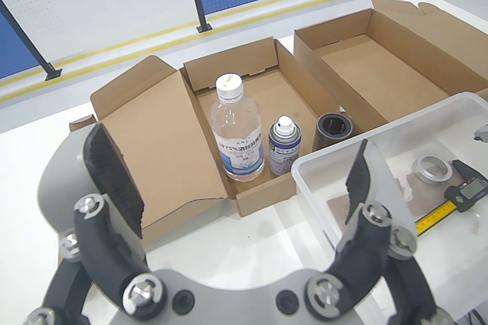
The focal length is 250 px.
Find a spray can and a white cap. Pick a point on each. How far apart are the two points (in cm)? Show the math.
Spray can: at (284, 136), depth ~ 32.8 cm
White cap: at (230, 85), depth ~ 27.6 cm
Offset in the image plane ~ 9.2 cm
Depth offset = 32.8 - 27.6 = 5.2 cm
Straight-line distance = sqrt(offset in the image plane**2 + depth offset**2) = sqrt(9.2**2 + 5.2**2) = 10.6 cm
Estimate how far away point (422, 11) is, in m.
0.65
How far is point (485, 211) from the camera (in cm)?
32.1
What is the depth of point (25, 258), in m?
0.36
